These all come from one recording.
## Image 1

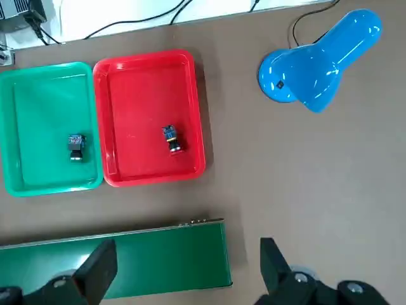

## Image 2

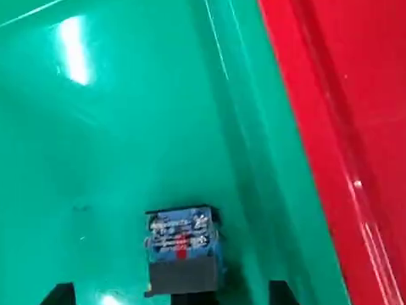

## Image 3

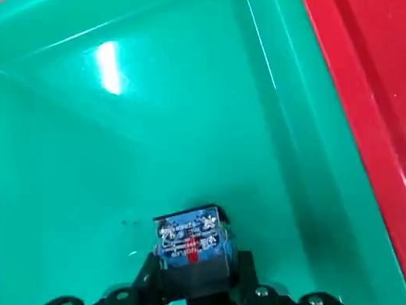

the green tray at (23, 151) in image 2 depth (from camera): 8in.
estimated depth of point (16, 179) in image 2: 8in.
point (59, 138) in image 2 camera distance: 8in.
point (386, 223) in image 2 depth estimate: 6in.
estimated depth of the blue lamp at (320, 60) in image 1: 13in.
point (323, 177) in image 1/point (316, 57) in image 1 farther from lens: Point (323, 177) in image 1.
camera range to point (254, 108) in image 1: 26in.
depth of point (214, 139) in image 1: 26in.
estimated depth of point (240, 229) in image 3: 7in.
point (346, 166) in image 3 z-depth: 5in.
